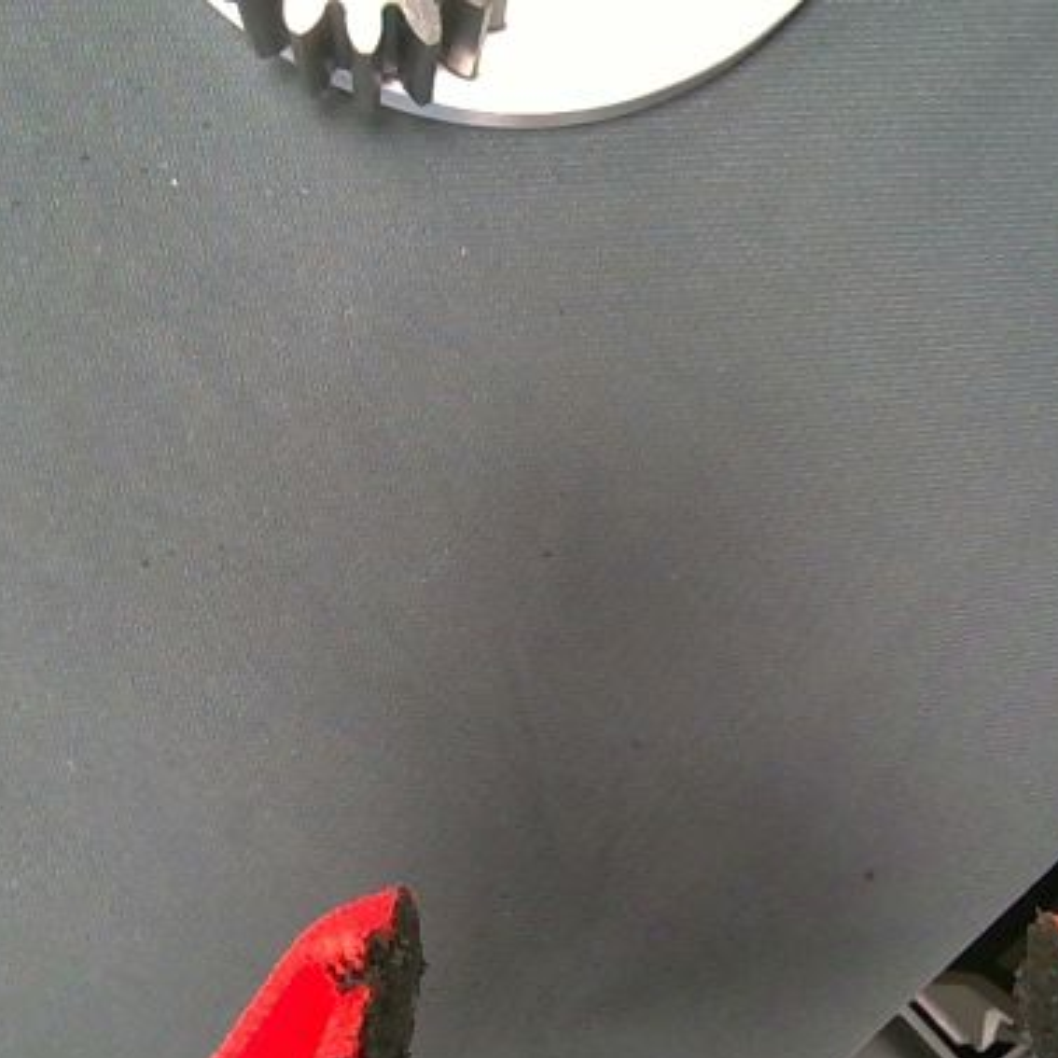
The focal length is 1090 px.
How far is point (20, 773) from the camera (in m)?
0.174
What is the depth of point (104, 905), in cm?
18.1
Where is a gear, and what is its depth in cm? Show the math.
Pixel: (370, 40)
Edges: (258, 53), (480, 53)
Size in pixels = 480 - 258 = 222 px
Actual size: about 3.3 cm
Distance = focal length * actual size / size in pixels = 1090 * 3.3 / 222 = 16.2 cm
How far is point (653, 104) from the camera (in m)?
0.177
